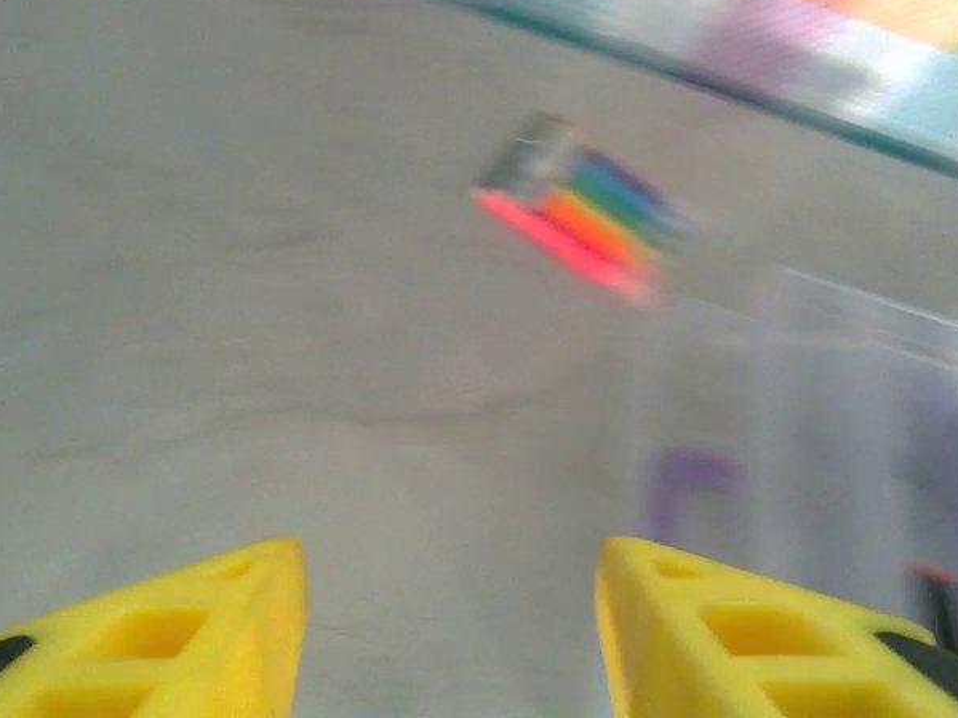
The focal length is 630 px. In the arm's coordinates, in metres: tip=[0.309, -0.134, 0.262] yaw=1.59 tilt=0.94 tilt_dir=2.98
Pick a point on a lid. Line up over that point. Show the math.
Lid: pixel (840, 430)
Spot straight below the gripper: (327, 625)
Gap right in the image ≈ 0.327 m
Gap up in the image ≈ 0.118 m
Image right, in the arm's axes = (cos(yaw), sin(yaw)) = (cos(1.59), sin(1.59)) = (-0.019, 1.000)
Image up, in the arm's axes = (-sin(yaw), cos(yaw)) = (-1.000, -0.019)
Move = gap right * image right + gap up * image up = 0.327 * (-0.019, 1.000) + 0.118 * (-1.000, -0.019) = (-0.124, 0.325) m
Goal = tip + move = (0.309, -0.134) + (-0.124, 0.325) = (0.185, 0.191) m
Length of the move = sqrt((-0.124)^2 + 0.325^2) = 0.348 m
Lined up already (within 0.02 m)? 0.348 >= 0.02, so no
